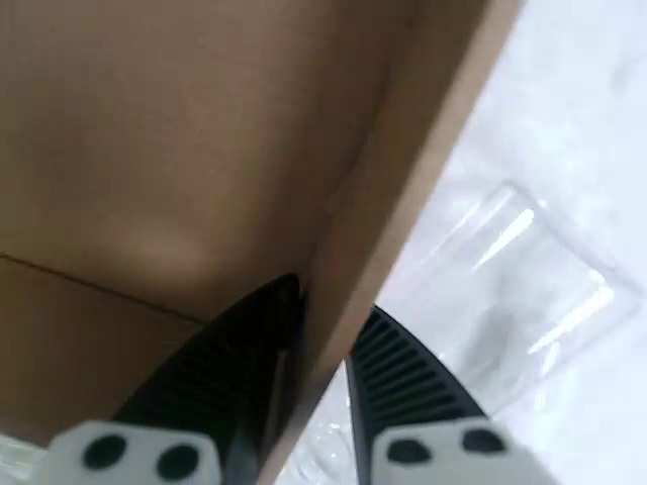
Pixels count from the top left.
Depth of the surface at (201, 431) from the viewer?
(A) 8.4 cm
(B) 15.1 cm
A
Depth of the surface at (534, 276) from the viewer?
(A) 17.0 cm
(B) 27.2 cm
A
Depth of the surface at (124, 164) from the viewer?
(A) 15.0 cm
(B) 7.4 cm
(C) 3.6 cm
A
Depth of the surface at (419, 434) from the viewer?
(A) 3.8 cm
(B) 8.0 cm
B
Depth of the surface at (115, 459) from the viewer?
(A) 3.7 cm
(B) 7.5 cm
B
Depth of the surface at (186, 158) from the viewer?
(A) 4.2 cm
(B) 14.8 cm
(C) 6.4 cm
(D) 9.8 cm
B
